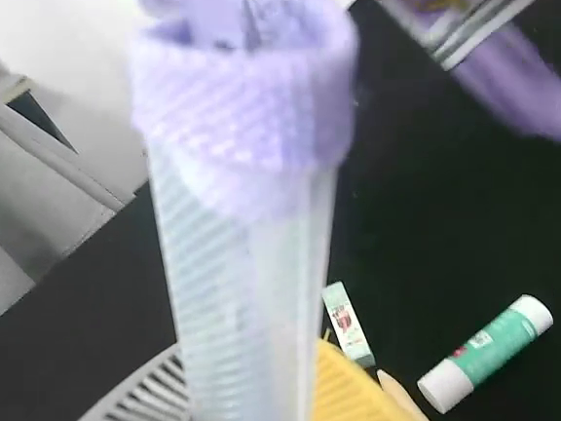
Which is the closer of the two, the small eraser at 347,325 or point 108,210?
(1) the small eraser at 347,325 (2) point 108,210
1
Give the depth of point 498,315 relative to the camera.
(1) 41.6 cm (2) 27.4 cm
2
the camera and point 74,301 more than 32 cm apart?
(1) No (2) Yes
2
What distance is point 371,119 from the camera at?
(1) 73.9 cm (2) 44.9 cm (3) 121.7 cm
2
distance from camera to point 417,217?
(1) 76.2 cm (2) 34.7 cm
2
